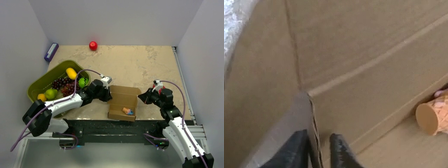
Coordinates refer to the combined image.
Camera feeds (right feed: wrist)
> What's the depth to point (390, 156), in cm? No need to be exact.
About 25 centimeters from the camera.
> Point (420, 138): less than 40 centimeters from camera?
yes
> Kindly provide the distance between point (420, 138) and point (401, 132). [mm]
Close to 16 millimeters.
